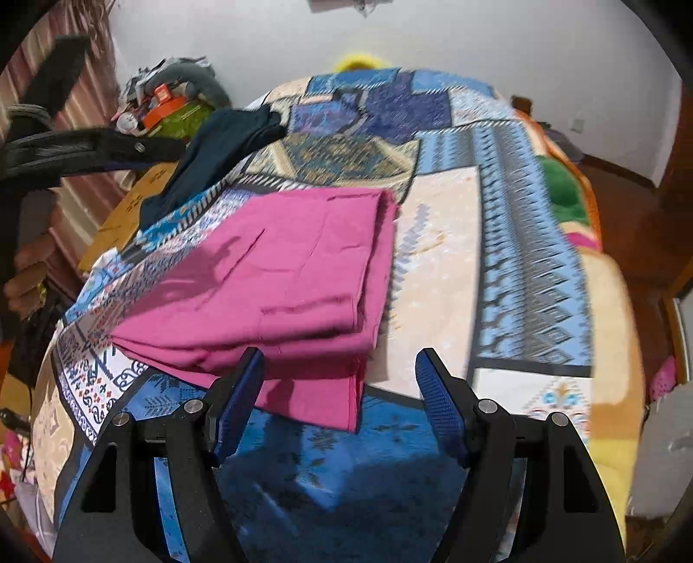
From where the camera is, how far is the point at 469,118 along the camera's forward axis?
34.9 centimetres

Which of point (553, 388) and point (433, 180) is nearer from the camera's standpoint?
point (553, 388)

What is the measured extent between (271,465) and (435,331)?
4.81 inches

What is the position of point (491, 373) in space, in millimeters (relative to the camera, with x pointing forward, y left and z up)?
(128, -87, -49)

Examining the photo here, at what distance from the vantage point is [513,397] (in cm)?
11.4

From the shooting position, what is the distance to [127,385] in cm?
11.5

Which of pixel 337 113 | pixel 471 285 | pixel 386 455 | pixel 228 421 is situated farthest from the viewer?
pixel 337 113

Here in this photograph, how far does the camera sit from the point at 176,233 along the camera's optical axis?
29.7cm

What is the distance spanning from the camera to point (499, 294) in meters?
0.155

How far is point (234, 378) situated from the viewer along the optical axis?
0.088 metres

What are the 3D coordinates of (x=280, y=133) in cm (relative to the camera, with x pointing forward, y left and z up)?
(46.7, 11.5, 31.0)

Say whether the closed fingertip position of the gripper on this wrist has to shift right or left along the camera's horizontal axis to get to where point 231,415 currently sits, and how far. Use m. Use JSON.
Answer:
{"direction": "left", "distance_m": 0.035}

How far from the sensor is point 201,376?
0.127 m

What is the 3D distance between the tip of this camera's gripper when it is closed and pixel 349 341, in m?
0.012

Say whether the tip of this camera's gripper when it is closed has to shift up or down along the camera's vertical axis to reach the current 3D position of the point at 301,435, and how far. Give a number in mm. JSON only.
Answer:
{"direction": "down", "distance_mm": 36}

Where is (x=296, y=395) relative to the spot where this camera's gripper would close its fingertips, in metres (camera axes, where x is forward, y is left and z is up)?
(0.002, 0.023, -0.020)

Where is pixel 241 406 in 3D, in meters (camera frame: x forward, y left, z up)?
(0.082, 0.034, -0.041)

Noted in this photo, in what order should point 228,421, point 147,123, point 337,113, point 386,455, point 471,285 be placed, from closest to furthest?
1. point 228,421
2. point 386,455
3. point 471,285
4. point 337,113
5. point 147,123

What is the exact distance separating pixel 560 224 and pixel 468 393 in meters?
0.230

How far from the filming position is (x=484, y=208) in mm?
244

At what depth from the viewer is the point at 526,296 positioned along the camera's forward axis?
0.478 ft

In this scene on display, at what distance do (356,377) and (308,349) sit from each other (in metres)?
0.031

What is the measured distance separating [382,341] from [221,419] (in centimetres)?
11.6

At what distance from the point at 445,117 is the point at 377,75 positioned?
31.7 centimetres

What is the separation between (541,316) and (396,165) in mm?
310

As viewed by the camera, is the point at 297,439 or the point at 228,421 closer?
the point at 228,421

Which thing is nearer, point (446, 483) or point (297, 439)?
point (446, 483)
